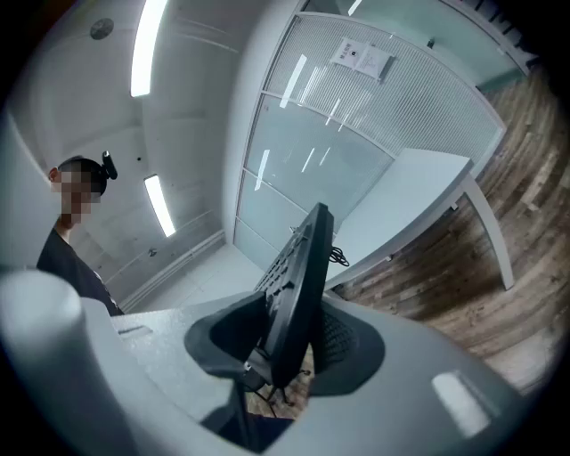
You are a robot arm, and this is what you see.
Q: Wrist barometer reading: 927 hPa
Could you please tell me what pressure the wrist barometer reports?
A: 927 hPa.
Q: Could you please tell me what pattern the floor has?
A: A brown wood-grain plank pattern.
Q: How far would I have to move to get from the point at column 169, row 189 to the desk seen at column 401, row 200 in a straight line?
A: approximately 3.30m
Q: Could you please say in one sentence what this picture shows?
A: It is a tilted wide-angle view of a bright indoor room, with a dark object held upright in the black gripper, a white table, glass panels and a person at the left.
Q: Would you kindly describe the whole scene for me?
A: The camera looks past a pale gripper body with black jaws, which hold a dark, flat object, into a white room seen at a tilt. A person in dark clothing, with their face pixelated, is on the left beneath bright ceiling lights. On the right are a white table, glass panels with papers stuck to them, and a wood-look floor.
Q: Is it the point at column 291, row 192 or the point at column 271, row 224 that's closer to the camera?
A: the point at column 291, row 192
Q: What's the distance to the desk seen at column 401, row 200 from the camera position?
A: approximately 0.48m
